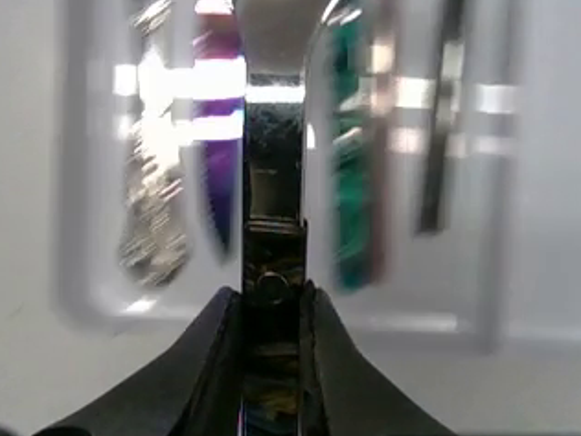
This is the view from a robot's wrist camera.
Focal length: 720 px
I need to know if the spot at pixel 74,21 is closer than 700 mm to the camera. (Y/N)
Y
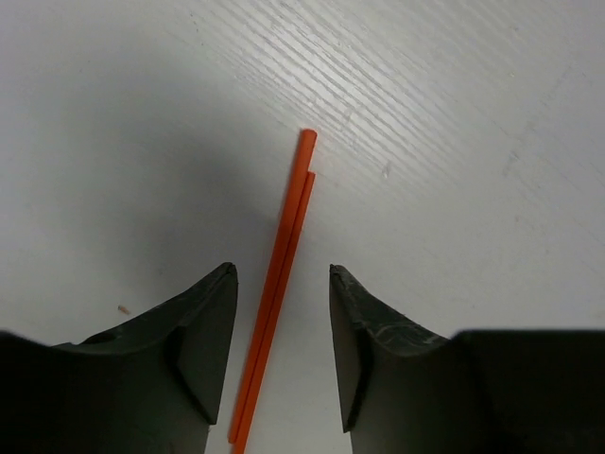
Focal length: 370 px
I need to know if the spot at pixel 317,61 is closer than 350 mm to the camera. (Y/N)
Y
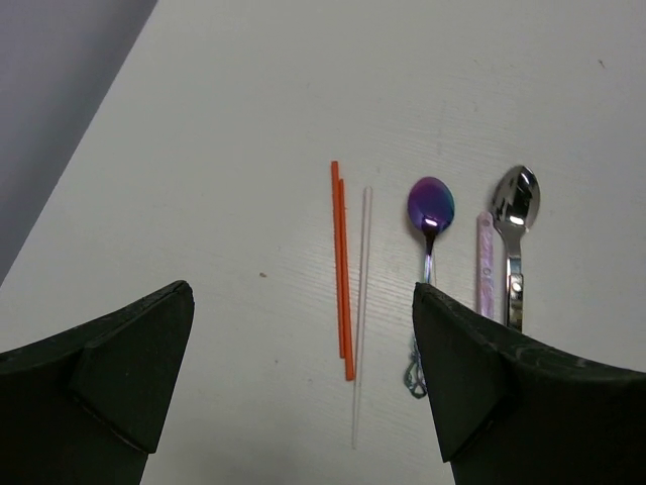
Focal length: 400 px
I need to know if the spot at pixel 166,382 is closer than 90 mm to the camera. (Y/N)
N
